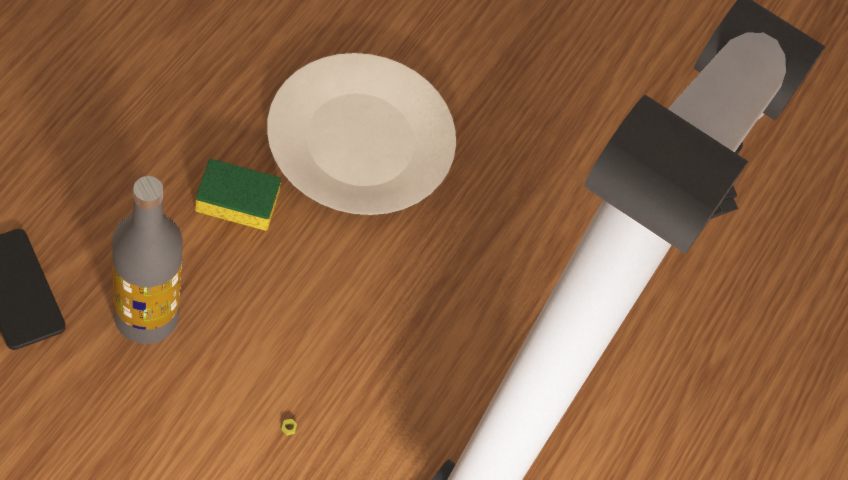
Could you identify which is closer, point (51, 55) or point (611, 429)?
point (611, 429)

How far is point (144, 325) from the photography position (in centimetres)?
183.6

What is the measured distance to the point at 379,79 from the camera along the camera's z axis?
6.885ft

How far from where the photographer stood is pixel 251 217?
1.955 meters

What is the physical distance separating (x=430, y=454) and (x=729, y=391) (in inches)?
15.37

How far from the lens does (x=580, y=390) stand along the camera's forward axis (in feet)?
6.372

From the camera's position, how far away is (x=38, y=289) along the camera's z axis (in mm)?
1883

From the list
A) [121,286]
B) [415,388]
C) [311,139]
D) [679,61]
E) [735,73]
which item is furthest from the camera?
[679,61]

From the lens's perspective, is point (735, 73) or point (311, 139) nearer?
point (735, 73)

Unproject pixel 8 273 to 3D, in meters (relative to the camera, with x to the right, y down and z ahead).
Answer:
(-0.493, 0.040, 1.887)

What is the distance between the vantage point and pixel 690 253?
2.061 m

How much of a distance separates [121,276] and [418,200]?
16.73 inches

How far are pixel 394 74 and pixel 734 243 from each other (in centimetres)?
49.8

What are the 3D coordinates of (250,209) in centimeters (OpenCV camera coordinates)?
(-21.2, -3.7, 194.9)

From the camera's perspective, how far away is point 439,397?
1.908 meters

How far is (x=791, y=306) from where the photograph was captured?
2.047m

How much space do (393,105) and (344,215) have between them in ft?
0.589

